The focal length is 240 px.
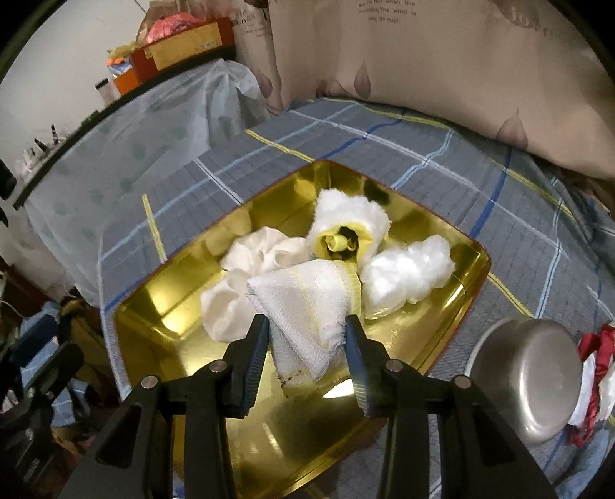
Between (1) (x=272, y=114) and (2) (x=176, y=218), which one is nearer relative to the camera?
(2) (x=176, y=218)

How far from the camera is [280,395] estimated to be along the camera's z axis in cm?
14.3

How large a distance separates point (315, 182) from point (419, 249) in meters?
0.12

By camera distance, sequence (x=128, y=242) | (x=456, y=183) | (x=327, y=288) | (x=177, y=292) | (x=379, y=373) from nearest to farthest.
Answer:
(x=379, y=373), (x=327, y=288), (x=177, y=292), (x=456, y=183), (x=128, y=242)

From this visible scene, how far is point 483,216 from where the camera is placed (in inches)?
7.98

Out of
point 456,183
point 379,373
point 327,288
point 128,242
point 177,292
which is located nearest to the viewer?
point 379,373

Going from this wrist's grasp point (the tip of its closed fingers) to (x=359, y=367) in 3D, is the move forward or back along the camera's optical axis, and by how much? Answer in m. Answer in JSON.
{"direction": "back", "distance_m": 0.047}

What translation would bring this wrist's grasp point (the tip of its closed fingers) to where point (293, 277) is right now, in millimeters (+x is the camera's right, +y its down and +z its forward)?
(-8, -27, -2)

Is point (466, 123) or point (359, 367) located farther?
point (466, 123)

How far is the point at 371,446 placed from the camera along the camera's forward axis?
0.11 m

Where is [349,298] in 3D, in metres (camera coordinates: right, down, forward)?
(0.024, 0.021, 0.130)

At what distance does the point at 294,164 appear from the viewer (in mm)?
295

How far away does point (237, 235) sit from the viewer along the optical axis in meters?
0.20

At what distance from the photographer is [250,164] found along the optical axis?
31.4 cm

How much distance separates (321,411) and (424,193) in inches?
9.21

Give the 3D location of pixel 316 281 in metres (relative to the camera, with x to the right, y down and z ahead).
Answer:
(0.005, 0.011, 0.131)

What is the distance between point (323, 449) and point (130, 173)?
849mm

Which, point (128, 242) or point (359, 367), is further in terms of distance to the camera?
point (128, 242)

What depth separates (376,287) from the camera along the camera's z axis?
5.70 inches

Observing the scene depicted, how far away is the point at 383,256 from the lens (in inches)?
5.88

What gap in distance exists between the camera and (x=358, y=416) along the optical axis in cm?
12.7

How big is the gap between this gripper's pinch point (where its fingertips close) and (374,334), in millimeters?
58

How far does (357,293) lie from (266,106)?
0.61 m

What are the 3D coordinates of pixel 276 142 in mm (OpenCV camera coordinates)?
(-49, -191, 346)

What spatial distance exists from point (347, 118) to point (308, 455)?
0.46 m

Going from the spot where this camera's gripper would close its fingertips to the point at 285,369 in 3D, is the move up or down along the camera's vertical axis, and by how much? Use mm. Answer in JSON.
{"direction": "down", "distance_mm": 19}

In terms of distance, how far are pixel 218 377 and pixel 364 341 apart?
0.198ft
